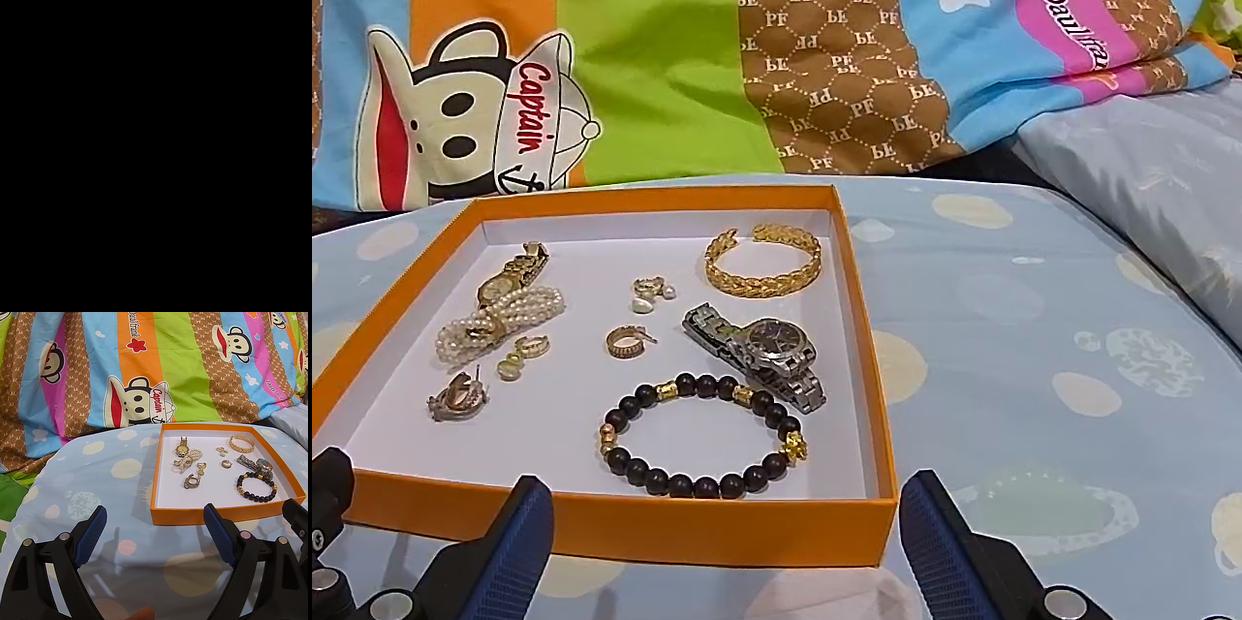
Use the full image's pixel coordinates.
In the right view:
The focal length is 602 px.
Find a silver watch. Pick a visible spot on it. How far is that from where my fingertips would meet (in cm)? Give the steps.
Where the fingertips would meet: at (730, 500), depth ≈ 12.9 cm
Silver watch: at (762, 353), depth ≈ 21.5 cm
Forward = object depth - fingertip depth = 21.5 - 12.9 = 8.6 cm
Right of the fingertips ≈ 1.2 cm
Down from the fingertips ≈ -3.0 cm
Total distance = sqrt(forward^2 + right^2 + down^2) = sqrt(8.6^2 + 1.2^2 + (-3.0)^2) = 9.2 cm
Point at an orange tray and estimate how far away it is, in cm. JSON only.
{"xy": [627, 532], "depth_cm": 15.7}
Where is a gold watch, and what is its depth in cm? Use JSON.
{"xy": [510, 277], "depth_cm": 28.8}
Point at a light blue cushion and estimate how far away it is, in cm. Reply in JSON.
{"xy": [1111, 460], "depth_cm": 18.3}
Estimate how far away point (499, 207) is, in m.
0.327
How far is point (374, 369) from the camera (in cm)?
23.0
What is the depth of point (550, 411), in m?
0.224
